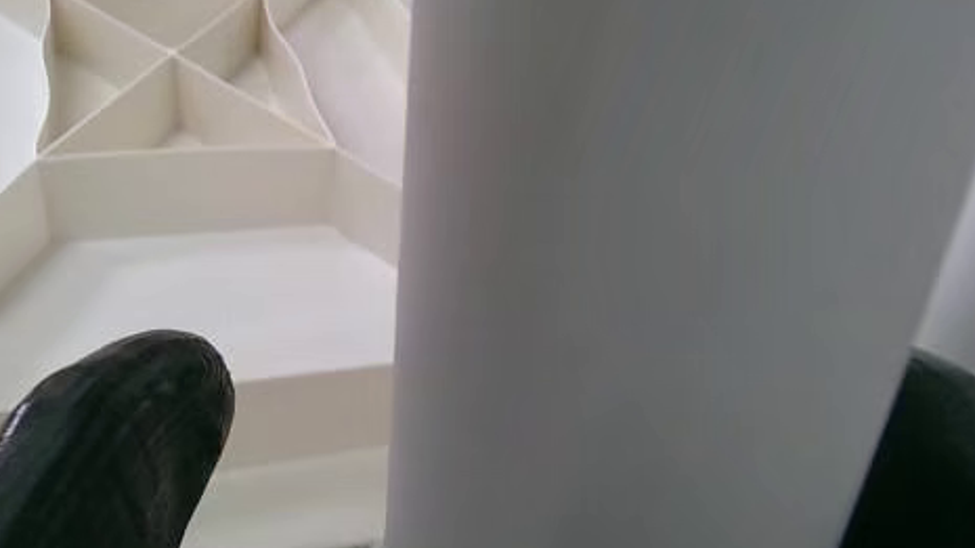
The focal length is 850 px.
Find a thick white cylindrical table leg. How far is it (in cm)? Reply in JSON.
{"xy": [581, 391], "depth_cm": 6.0}
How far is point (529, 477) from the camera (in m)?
0.06
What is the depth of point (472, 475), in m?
0.07
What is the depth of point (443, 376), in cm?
6.6
